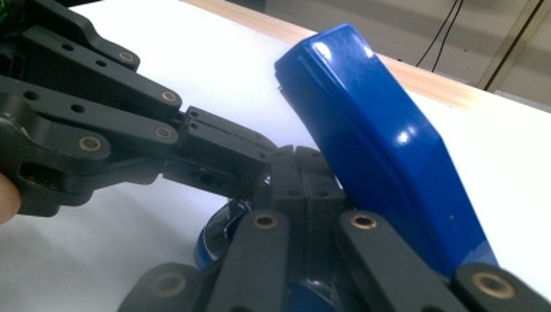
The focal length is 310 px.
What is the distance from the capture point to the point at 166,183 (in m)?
0.17

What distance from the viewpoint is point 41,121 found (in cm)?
7.4

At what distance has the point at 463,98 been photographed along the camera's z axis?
0.992 ft

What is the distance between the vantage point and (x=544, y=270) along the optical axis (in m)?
0.15

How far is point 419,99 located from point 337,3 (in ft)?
3.96

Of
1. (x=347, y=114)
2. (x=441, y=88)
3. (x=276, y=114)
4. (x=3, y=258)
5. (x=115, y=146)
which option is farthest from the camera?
(x=441, y=88)

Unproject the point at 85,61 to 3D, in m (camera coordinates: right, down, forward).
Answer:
(-0.062, -0.031, 0.098)

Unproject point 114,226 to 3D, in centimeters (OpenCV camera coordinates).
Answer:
(-7.7, 3.3, 14.5)

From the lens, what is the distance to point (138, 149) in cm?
9.3

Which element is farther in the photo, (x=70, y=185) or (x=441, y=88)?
(x=441, y=88)

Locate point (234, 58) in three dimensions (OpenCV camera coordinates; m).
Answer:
(-0.037, -0.088, 0.277)

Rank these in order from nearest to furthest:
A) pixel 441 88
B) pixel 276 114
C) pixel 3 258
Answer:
pixel 3 258, pixel 276 114, pixel 441 88

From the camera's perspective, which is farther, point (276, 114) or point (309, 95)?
point (276, 114)

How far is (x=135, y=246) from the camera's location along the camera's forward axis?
138 millimetres

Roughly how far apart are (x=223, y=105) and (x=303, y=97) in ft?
0.52

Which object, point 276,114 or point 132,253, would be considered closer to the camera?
point 132,253

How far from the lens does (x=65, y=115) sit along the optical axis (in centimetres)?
7.9

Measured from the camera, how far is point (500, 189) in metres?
0.18

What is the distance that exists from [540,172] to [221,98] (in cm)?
21.7

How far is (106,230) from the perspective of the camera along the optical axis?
14.3 cm

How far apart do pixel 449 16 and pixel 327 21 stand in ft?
1.55

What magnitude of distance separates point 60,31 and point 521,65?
1.40 m

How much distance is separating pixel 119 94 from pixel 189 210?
71mm
